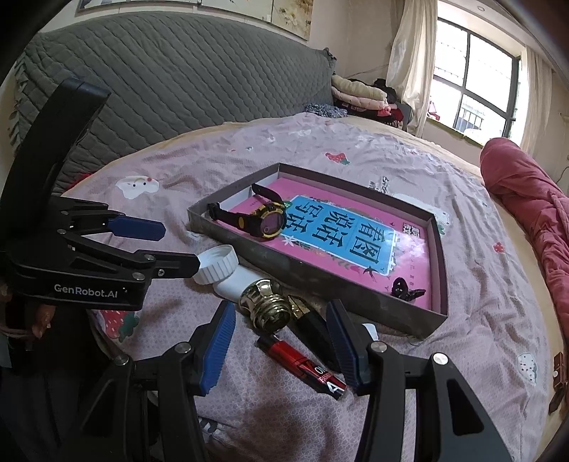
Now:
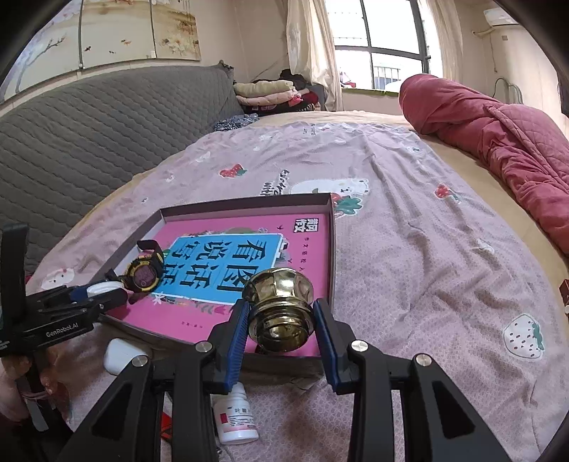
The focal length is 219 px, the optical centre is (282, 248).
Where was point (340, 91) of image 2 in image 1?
[425, 119]
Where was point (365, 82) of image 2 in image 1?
[449, 119]
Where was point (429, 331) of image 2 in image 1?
[480, 334]
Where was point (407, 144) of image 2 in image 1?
[479, 197]
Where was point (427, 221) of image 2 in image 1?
[486, 264]
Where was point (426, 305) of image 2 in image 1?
[477, 319]
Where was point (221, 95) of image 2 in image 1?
[319, 80]
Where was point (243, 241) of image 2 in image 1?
[364, 222]
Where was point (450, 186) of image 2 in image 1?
[504, 246]
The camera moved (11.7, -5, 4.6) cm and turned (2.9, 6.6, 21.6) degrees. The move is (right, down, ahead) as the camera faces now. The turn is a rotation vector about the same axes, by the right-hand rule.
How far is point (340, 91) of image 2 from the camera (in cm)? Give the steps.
Match in image 1: (425, 119)
Lens distortion: too large to triangulate
Depth ≈ 203.8 cm
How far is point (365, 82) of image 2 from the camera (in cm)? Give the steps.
Match in image 1: (449, 119)
Lens distortion: too large to triangulate
Depth ≈ 240.6 cm
